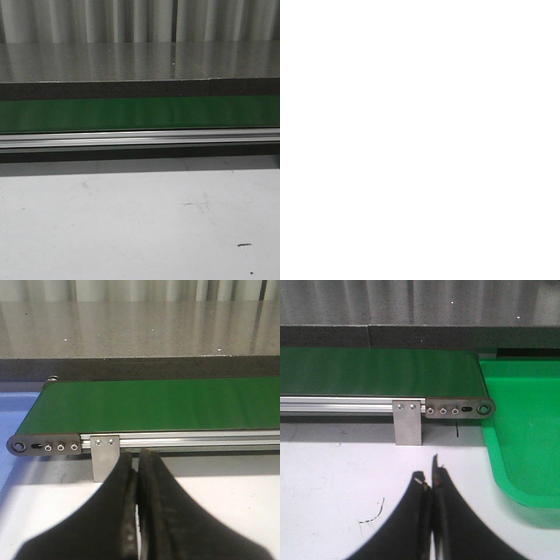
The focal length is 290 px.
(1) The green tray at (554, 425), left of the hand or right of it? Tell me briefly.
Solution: Easy: right.
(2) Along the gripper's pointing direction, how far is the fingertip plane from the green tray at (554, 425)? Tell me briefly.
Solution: 27.5 centimeters.
